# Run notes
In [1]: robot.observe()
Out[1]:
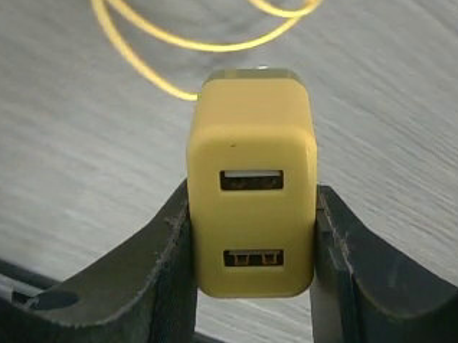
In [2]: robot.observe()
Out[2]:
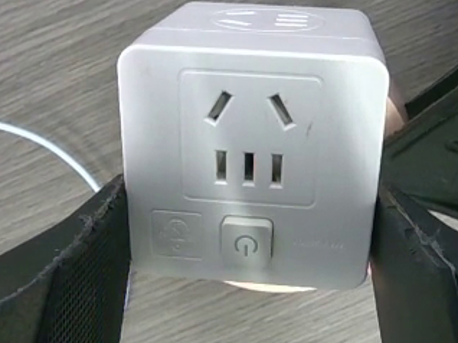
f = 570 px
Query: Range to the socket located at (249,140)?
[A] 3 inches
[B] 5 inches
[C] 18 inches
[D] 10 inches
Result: [B]
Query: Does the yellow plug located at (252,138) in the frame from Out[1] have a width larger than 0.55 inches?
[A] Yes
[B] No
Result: [A]
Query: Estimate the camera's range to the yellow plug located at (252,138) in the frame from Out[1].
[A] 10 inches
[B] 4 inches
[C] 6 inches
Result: [B]
